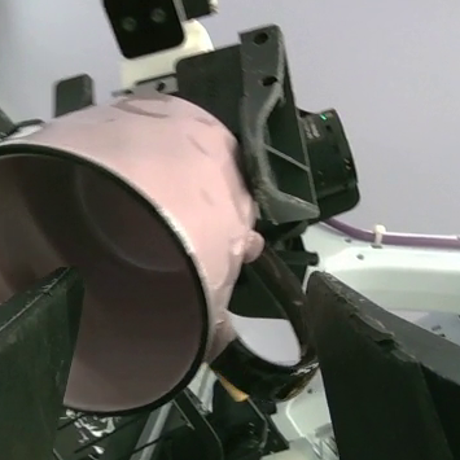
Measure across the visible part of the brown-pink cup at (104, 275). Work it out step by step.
Actual span ≈ 8.7 cm
Edges: (55, 119), (146, 407)
Apparent span = √((146 - 55)² + (407 - 119)²) = 302 px
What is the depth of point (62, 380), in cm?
12.7
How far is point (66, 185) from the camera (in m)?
0.201
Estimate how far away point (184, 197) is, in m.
0.136
